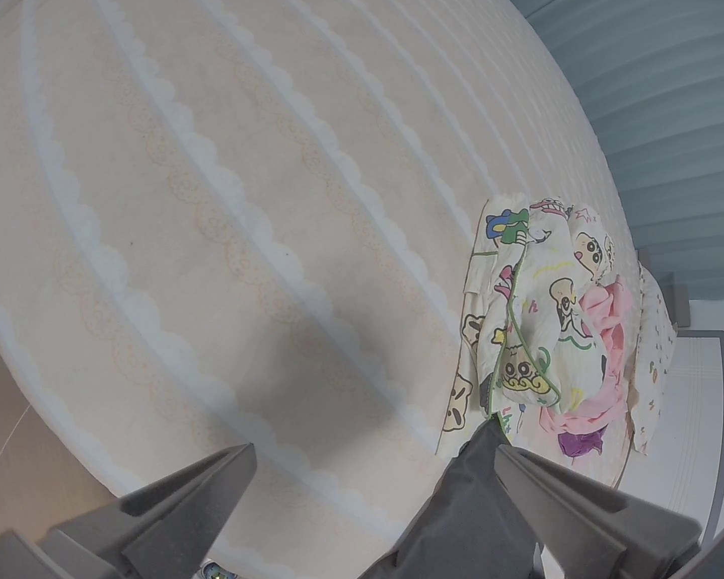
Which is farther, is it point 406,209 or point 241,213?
point 406,209

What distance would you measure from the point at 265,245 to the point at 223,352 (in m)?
0.062

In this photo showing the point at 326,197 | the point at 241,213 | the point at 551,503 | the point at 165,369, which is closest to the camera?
the point at 551,503

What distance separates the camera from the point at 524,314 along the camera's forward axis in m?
0.184

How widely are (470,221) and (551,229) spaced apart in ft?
0.258

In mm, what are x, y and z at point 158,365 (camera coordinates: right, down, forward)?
(-103, 35, 109)

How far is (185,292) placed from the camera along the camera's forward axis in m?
0.120

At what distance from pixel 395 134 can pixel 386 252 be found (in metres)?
0.104

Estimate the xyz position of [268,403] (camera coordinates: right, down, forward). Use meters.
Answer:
(-0.053, 0.062, 0.132)

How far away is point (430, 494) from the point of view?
175 millimetres

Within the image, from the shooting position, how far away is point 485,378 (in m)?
0.175

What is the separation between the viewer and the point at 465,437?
7.48 inches

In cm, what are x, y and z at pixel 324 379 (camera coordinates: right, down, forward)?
(-2.3, 5.3, 14.9)

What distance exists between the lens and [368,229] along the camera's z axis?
177 millimetres

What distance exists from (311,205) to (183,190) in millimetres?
75

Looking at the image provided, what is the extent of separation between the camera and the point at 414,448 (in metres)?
0.173

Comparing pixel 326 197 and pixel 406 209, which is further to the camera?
pixel 406 209

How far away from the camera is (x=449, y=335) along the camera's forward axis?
20.1cm

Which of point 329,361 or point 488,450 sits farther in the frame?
point 488,450

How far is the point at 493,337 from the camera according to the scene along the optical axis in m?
0.185

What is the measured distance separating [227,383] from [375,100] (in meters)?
0.233

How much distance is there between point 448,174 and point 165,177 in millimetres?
216

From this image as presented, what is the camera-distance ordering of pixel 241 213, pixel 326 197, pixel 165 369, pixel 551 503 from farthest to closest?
pixel 326 197 > pixel 241 213 > pixel 165 369 > pixel 551 503
